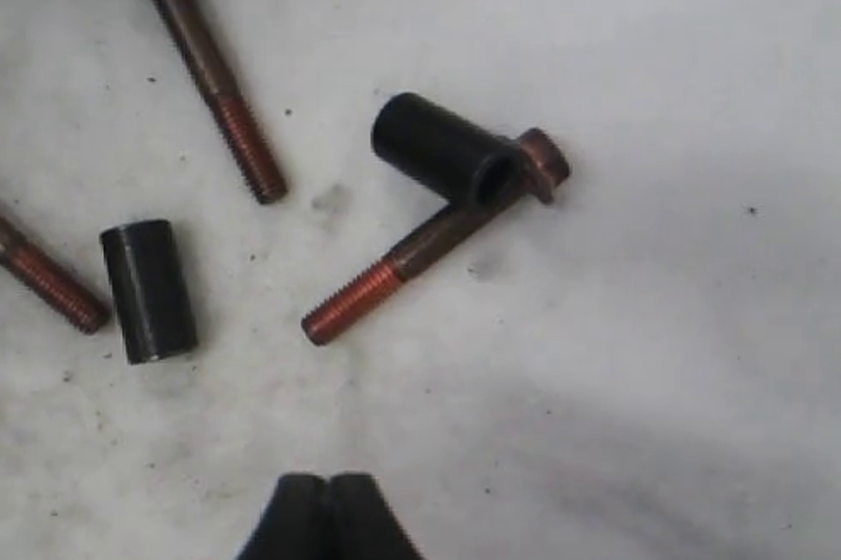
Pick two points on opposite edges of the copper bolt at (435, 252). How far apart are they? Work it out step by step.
Actual size ≈ 7.3 cm
Edges: (327, 344), (558, 149)
Size in pixels = √((558 - 327)² + (344 - 149)²) = 302 px
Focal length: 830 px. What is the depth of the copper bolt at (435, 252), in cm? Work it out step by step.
Distance = focal length · actual size / size in pixels = 830 · 7.3 / 302 = 20.1 cm
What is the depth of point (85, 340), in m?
0.22
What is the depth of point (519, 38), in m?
0.21
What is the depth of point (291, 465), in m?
0.21
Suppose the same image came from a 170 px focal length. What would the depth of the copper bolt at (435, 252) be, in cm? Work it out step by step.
Distance = focal length · actual size / size in pixels = 170 · 7.3 / 302 = 4.1 cm
